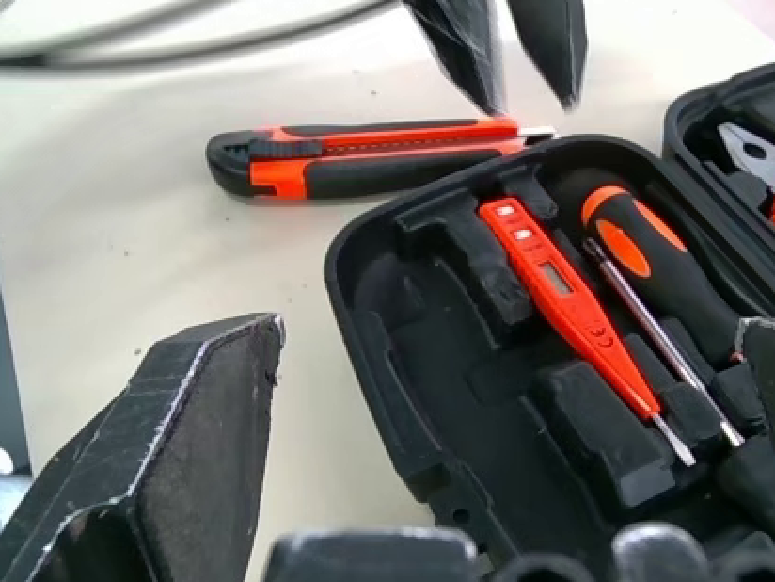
Verify: width of the screwdriver handle at (649, 253) > 5 cm? (yes/no)
Answer:
no
